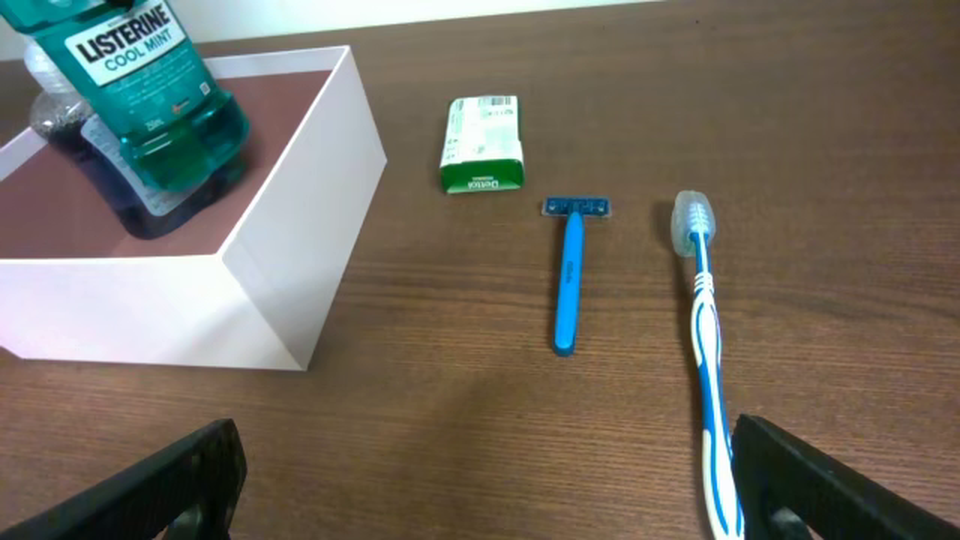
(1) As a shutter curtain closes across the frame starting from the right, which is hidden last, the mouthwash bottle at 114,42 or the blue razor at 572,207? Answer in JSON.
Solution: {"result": "the mouthwash bottle"}
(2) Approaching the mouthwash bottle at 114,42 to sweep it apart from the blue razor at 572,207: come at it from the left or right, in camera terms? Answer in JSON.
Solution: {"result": "right"}
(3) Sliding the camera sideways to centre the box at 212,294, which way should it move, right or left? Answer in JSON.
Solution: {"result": "left"}
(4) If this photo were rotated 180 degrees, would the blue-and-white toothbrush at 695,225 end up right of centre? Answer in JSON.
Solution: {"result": "no"}
